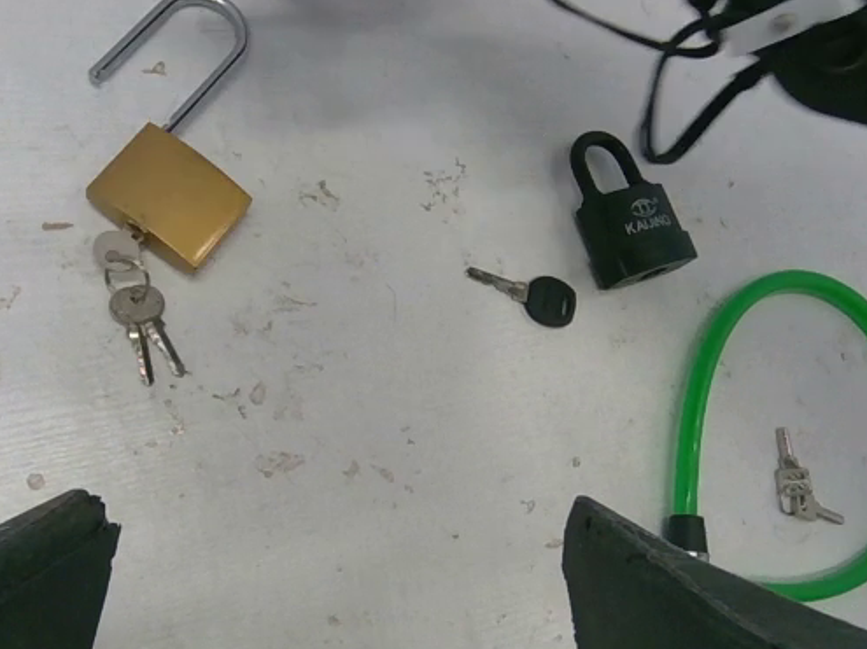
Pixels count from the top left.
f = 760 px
Prompt: To help someone find the brass padlock located at (162, 193), should I tell them to look right of the black padlock located at (636, 242) in the image?
Response: no

Prompt: Along the camera's left-right direction, which way would the small key located at (549, 298) have to move to get closer to the brass padlock located at (162, 193): right or left?
Response: left

